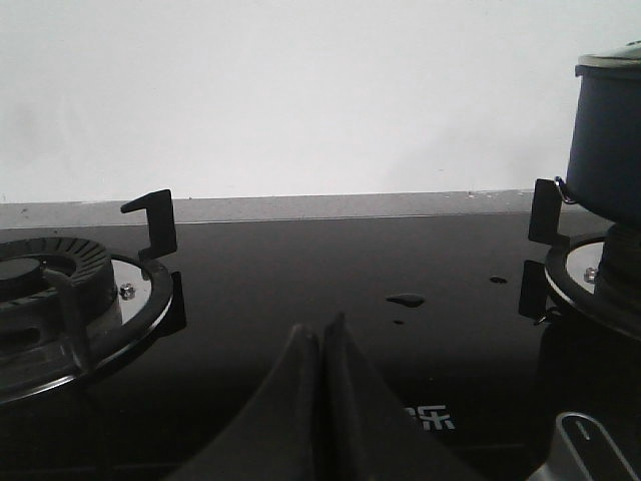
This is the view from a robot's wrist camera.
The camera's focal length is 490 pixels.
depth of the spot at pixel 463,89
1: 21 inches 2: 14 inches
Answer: 1
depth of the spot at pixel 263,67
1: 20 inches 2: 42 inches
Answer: 1
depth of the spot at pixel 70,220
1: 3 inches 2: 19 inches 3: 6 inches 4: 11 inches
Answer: 2
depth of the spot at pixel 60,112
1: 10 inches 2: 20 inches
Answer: 2
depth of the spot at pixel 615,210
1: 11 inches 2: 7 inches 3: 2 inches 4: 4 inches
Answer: 1
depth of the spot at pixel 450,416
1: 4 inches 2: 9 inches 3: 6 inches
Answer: 2
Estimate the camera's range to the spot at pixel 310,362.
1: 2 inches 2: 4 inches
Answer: 2
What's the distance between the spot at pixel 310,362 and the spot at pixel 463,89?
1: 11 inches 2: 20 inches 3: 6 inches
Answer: 2
